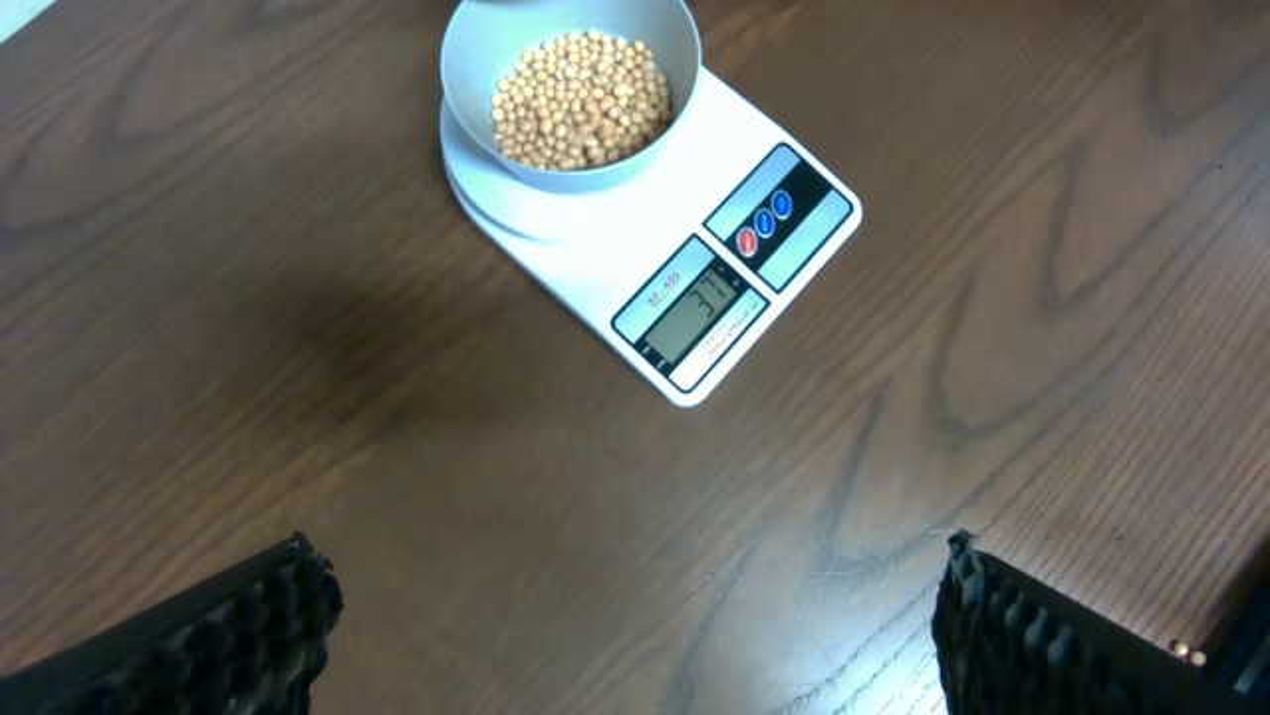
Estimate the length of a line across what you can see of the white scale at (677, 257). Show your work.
Physical size ~ 15.3 cm
Opposite edges: (543, 285), (724, 84)
Apparent size = sqrt((724 - 543)**2 + (285 - 84)**2) = 270 px
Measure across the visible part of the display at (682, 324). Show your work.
Physical size ~ 5.2 cm
Opposite edges: (657, 352), (723, 280)
Apparent size = sqrt((723 - 657)**2 + (352 - 280)**2) = 98 px
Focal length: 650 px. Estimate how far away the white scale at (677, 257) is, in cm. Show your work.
Distance from the camera = focal length * physical size / apparent size = 650 * 15.3 / 270 = 36.8 cm
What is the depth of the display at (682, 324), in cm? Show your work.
Distance from the camera = focal length * physical size / apparent size = 650 * 5.2 / 98 = 34.5 cm
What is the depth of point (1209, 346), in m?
0.35
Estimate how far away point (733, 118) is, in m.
0.36
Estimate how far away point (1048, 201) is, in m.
0.37
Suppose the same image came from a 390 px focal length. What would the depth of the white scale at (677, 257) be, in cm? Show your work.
Distance from the camera = focal length * physical size / apparent size = 390 * 15.3 / 270 = 22.1 cm
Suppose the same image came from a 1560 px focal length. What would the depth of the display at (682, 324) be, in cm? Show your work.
Distance from the camera = focal length * physical size / apparent size = 1560 * 5.2 / 98 = 82.8 cm
